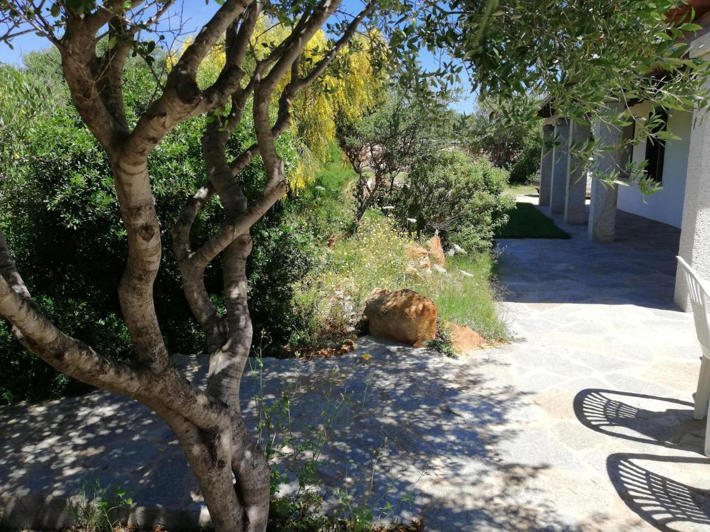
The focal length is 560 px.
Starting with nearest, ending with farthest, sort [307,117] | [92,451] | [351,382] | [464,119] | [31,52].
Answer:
[464,119] < [92,451] < [351,382] < [307,117] < [31,52]

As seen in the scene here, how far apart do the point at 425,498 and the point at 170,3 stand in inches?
123

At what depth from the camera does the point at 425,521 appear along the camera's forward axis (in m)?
3.32

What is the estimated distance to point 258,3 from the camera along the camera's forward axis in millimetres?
2801

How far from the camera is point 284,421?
14.2 feet

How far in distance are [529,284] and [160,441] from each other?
21.3ft

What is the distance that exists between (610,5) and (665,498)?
3.00 m

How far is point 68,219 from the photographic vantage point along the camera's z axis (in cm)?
507

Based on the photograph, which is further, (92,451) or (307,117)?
(307,117)

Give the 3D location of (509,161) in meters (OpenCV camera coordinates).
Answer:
(7.17, -4.86, 25.95)

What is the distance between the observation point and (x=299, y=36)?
2801mm

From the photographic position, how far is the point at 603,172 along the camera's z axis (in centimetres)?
310

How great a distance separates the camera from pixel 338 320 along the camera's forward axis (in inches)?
261

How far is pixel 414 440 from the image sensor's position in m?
4.24

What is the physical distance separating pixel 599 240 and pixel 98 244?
1037 cm

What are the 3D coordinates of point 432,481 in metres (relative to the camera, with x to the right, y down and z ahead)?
(0.52, 1.44, 3.71)

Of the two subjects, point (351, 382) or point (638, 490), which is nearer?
point (638, 490)

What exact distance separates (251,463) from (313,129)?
7.72 meters

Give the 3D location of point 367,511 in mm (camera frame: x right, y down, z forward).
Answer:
(73, 1414, 3207)

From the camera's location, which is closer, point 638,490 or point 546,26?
point 546,26

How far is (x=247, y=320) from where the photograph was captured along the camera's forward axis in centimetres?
307

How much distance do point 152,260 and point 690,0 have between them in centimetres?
659

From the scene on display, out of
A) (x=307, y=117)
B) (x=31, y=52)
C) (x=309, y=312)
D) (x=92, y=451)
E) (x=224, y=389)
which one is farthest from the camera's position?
(x=31, y=52)
